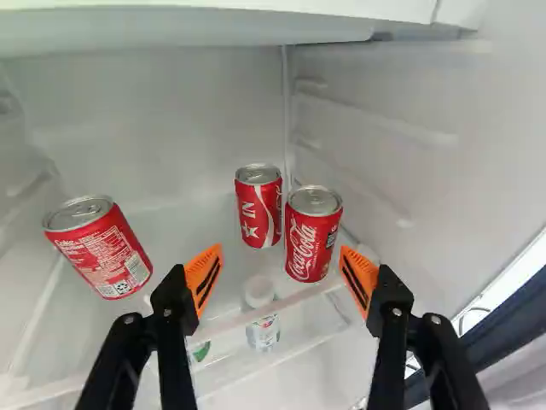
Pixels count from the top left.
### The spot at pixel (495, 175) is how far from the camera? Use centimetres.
14.0 cm

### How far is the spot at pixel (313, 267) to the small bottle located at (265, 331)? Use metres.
0.148 m

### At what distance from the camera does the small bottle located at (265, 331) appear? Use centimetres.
29.7 cm

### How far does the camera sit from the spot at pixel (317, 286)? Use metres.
0.244 m

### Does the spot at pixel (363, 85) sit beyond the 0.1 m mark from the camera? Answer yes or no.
Yes

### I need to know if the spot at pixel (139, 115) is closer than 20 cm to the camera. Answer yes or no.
No

